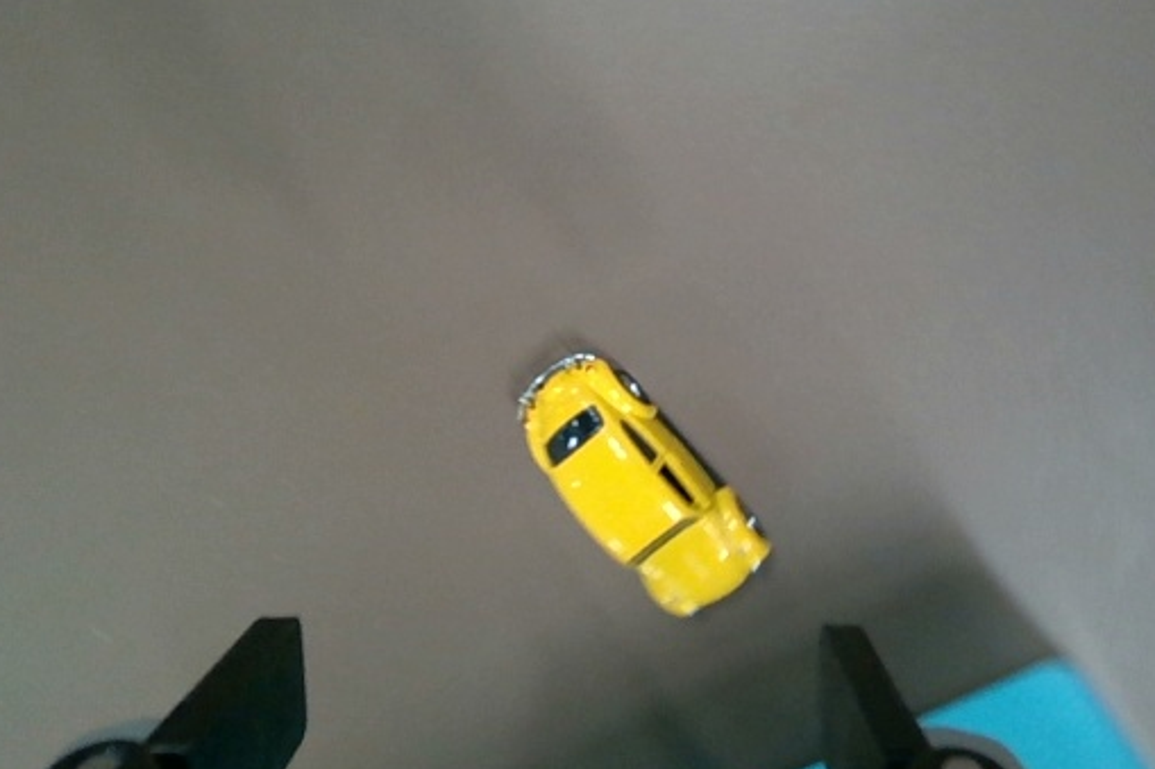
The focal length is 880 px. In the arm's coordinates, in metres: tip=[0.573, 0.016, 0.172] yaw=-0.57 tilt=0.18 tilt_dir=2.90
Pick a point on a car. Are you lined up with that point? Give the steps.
Car: at (643, 486)
Spot straight below the gripper: (674, 397)
Error right in the picture ~ -0.007 m
Error up in the picture ~ -0.024 m
Picture right, in the arm's axes = (cos(yaw), sin(yaw)) = (cos(-0.57), sin(-0.57)) = (0.842, -0.540)
Picture up, in the arm's axes = (-sin(yaw), cos(yaw)) = (0.540, 0.842)
Move = error right * picture right + error up * picture up = -0.007 * (0.842, -0.540) + (-0.024) * (0.540, 0.842) = (-0.019, -0.016) m
New position = tip + move = (0.573, 0.016) + (-0.019, -0.016) = (0.554, 0.000) m
Distance to move = sqrt((-0.019)**2 + (-0.016)**2) = 0.025 m
Lined up (within 0.02 m)? 0.025 >= 0.02, so no
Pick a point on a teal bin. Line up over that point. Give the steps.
Teal bin: at (1065, 733)
Spot straight below the gripper: (674, 397)
Error right in the picture ~ 0.149 m
Error up in the picture ~ -0.123 m
Picture right, in the arm's axes = (cos(yaw), sin(yaw)) = (cos(-0.57), sin(-0.57)) = (0.842, -0.540)
Picture up, in the arm's axes = (-sin(yaw), cos(yaw)) = (0.540, 0.842)
Move = error right * picture right + error up * picture up = 0.149 * (0.842, -0.540) + (-0.123) * (0.540, 0.842) = (0.059, -0.184) m
New position = tip + move = (0.573, 0.016) + (0.059, -0.184) = (0.632, -0.168) m
Distance to move = sqrt(0.059**2 + (-0.184)**2) = 0.193 m
Already lined up (within 0.02 m)? 0.193 >= 0.02, so no
